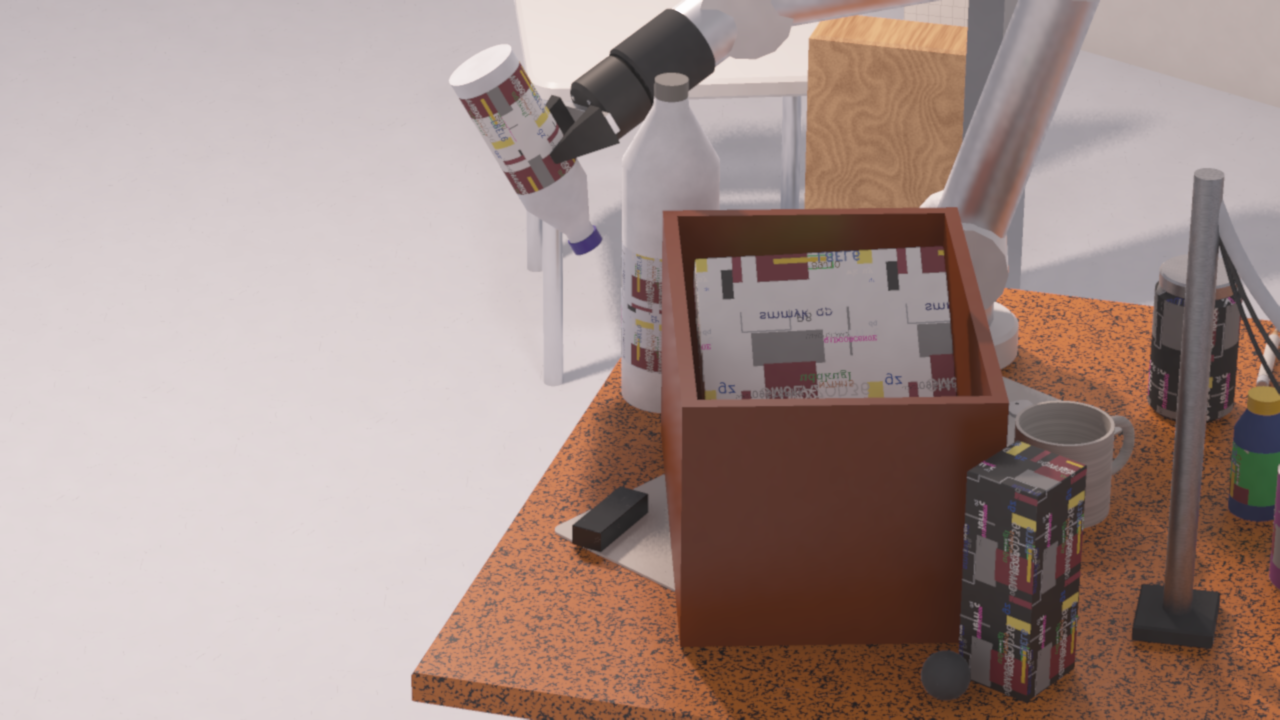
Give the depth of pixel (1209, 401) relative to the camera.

3.56 meters

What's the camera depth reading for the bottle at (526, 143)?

3.59 meters

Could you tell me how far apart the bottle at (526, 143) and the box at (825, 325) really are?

0.47 meters

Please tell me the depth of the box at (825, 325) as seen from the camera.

3.24 meters

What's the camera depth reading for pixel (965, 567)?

3.12 meters

